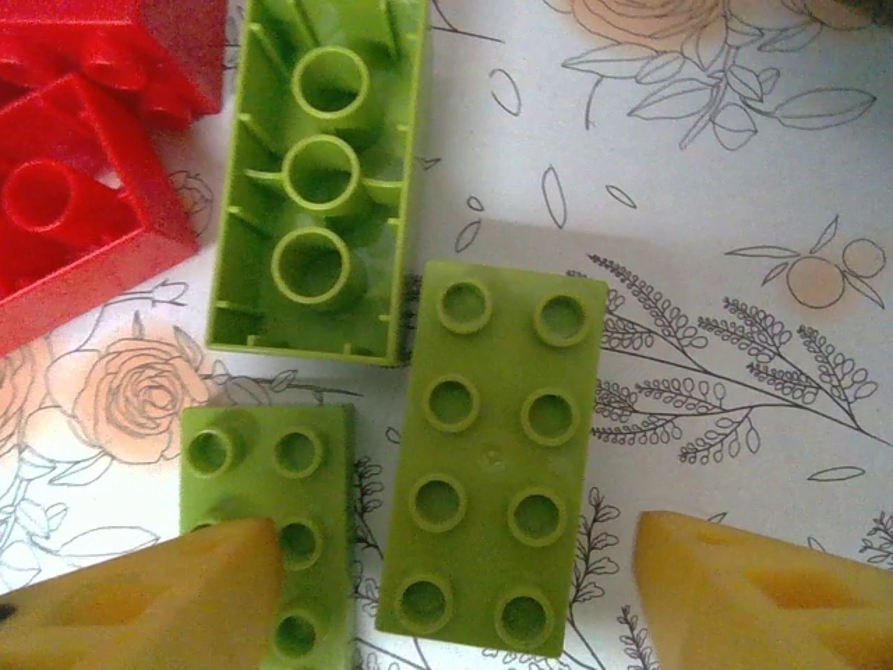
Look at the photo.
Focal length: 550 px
Hey, is the red lego near (x=94, y=222) within 4.1 centimeters of your fingertips right now? (Y/N)

N.

Please estimate the fingertips' distance from the lime green lego near (x=479, y=557). I need it in cm. Tell me briefly.

Approximately 0.6 centimeters.

